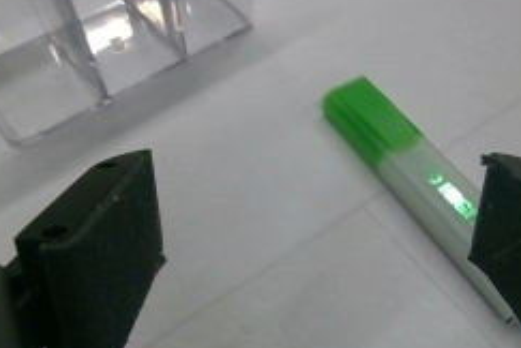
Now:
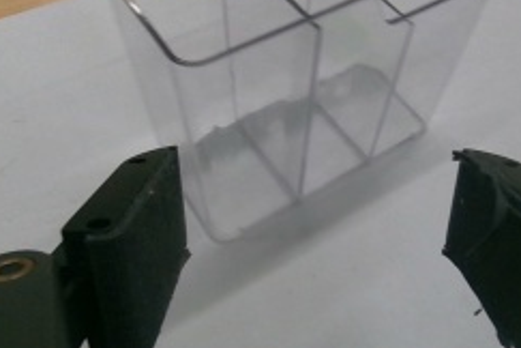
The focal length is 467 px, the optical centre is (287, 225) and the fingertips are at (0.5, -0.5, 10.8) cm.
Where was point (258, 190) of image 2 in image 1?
[64, 94]
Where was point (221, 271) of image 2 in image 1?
[20, 175]
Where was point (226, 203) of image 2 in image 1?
[27, 109]
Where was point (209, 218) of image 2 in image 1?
[7, 125]
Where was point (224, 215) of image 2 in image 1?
[24, 121]
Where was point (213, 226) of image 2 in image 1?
[11, 132]
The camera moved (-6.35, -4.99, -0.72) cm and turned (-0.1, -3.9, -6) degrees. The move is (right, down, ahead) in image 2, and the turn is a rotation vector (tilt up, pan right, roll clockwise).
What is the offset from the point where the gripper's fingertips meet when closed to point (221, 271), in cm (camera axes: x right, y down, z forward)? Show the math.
Match in image 1: (20, 175)
Lens distortion: small
Corrected for the turn = (20, 175) rotated by (0.1, 3.9, 6) degrees = (67, 151)
Parallax in x = 67 - 221 = -154 px
Pixels from centre = 67 - 287 = -220 px
Depth = (focal length * move right - pixels from centre * move ahead) / parallax = (467 * (-6.35) - (-220) * (-0.72)) / (-154) = (-2965.45 - 158.4) / (-154) = -3123.85 / (-154) = 20.3 cm
Right of the camera = (x - centre x) * depth / focal length = (221 - 287) * 20.3 / 467 = -2.9 cm
Down from the camera = (y - centre y) * depth / focal length = (271 - 225) * 20.3 / 467 = 2.0 cm
From the fingertips = (right, down, depth) - fingertips = (-2.9, 2.0, 20.3) - (0.5, -0.5, 10.8) = (-3.4, 2.5, 9.5) cm
Between the fingers? no
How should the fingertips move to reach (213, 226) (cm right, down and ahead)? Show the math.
Match in image 1: (11, 132)
Lens distortion: small
Corrected for the turn = (11, 132) rotated by (0.1, 3.9, 6) degrees = (63, 109)
Parallax in x = 63 - 213 = -150 px
Pixels from centre = 63 - 287 = -224 px
Depth = (focal length * move right - pixels from centre * move ahead) / parallax = (467 * (-6.35) - (-224) * (-0.72)) / (-150) = (-2965.45 - 161.28) / (-150) = -3126.73 / (-150) = 20.8 cm
Right of the camera = (x - centre x) * depth / focal length = (213 - 287) * 20.8 / 467 = -3.3 cm
Down from the camera = (y - centre y) * depth / focal length = (226 - 225) * 20.8 / 467 = 0.0 cm
From the fingertips = (right, down, depth) - fingertips = (-3.3, 0.0, 20.8) - (0.5, -0.5, 10.8) = (-3.8, 0.5, 10.0) cm
Between the fingers? no
